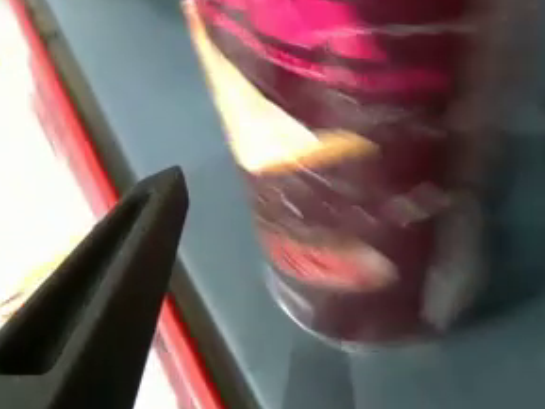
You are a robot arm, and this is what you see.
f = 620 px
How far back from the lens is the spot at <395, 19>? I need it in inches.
3.3 in
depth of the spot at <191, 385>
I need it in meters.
0.186 m
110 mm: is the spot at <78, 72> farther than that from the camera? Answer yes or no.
yes
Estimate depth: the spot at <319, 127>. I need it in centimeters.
10.3 cm
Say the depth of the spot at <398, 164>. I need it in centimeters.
10.7 cm
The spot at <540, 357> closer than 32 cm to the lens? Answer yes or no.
yes
